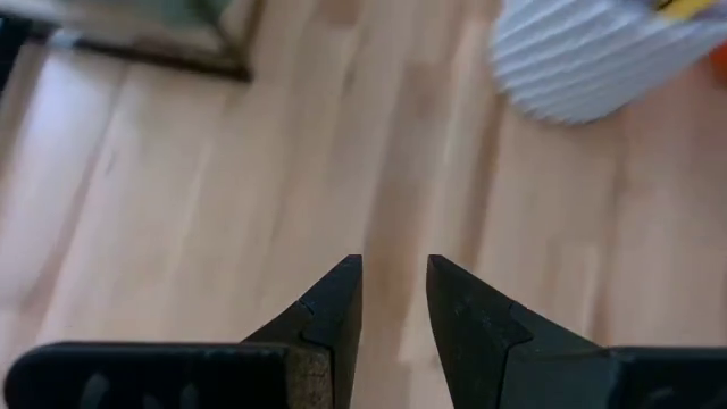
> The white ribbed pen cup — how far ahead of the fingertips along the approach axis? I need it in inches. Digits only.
5
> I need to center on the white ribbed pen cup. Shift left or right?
right
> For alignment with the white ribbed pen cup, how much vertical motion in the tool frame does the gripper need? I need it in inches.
3 up
